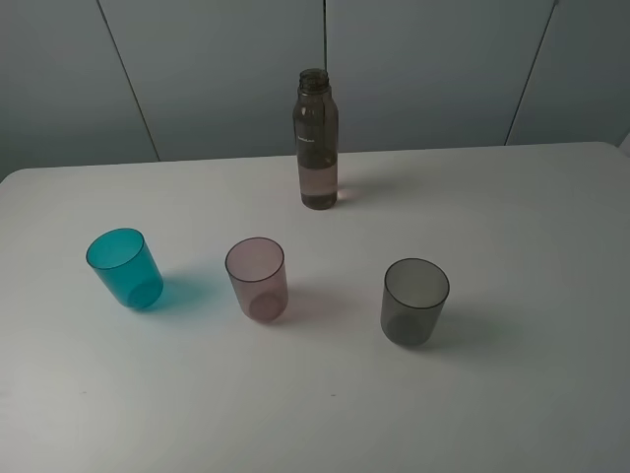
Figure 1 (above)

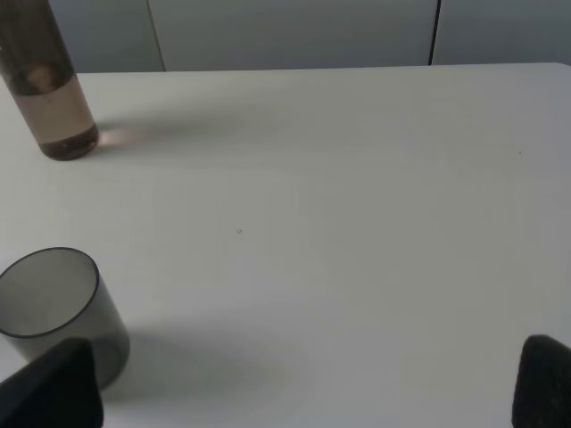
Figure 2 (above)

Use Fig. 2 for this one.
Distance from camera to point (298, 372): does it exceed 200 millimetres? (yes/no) yes
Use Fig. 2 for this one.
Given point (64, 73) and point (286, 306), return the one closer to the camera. Point (286, 306) sits closer.
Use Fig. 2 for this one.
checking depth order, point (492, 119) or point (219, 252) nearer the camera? The closer one is point (219, 252).
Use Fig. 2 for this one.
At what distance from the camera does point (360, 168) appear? 527 millimetres, roughly.
